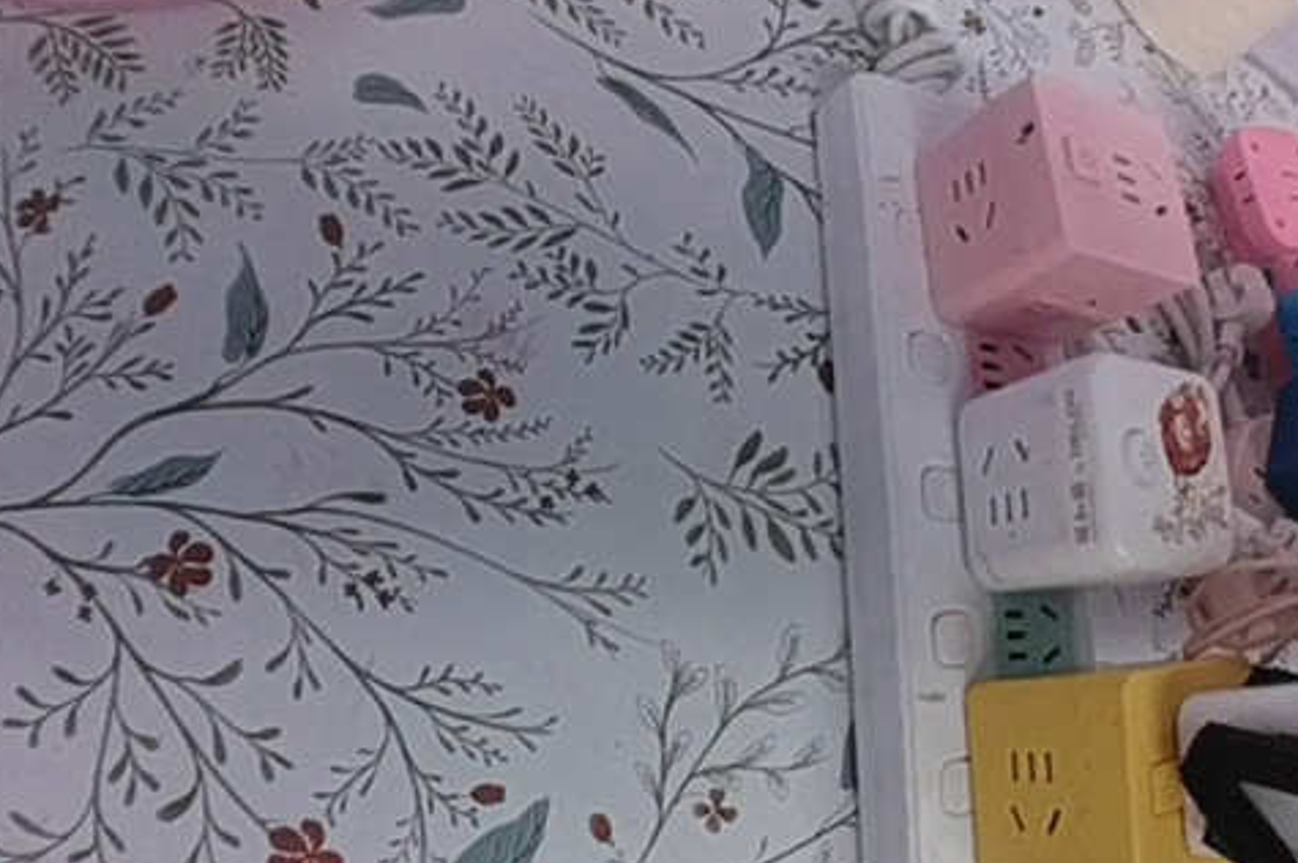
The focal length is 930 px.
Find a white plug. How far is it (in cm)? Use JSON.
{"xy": [1091, 460], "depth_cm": 21.9}
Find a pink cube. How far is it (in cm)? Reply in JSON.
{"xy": [1053, 203], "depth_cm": 23.1}
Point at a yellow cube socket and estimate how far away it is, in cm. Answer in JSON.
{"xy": [1078, 796], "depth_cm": 21.6}
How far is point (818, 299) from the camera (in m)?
0.29
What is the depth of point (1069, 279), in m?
0.25
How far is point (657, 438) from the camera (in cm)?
25.9
